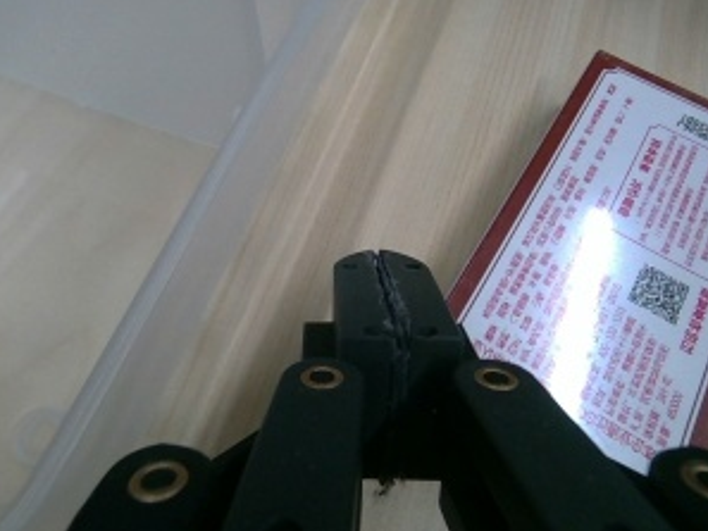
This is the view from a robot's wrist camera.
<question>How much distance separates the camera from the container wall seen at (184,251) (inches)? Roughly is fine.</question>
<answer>About 3 in.</answer>
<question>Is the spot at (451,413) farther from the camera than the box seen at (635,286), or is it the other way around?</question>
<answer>The box seen at (635,286).</answer>
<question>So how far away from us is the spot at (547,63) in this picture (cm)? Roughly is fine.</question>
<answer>About 18 cm.</answer>
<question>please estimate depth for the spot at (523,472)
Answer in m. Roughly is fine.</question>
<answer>About 0.06 m.</answer>
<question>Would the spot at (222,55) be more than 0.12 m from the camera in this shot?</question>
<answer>Yes.</answer>
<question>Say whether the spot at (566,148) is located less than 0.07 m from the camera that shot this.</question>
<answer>No.</answer>
